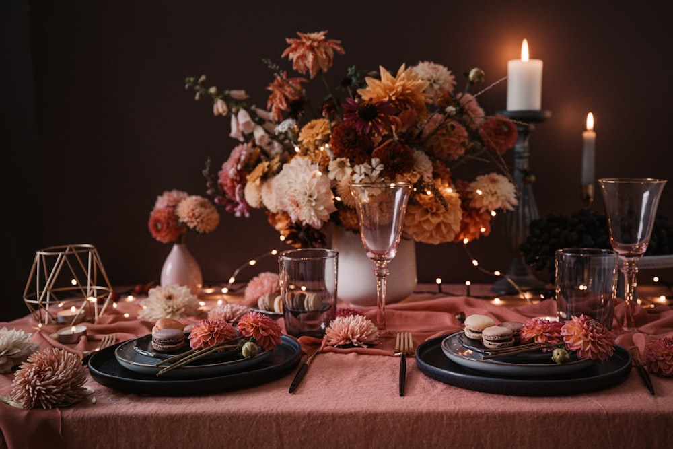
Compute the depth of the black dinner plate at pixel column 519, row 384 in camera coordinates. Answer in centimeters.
Roughly 115.4cm
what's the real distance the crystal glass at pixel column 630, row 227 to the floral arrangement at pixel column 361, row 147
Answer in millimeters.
Roughly 394mm
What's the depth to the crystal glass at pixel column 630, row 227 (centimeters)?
Roughly 134.8cm
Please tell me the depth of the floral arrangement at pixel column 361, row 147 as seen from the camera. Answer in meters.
Roughly 1.442m
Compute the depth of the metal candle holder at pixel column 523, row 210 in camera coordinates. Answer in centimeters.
Roughly 171.0cm
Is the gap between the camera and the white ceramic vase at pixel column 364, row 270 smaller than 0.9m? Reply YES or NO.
NO
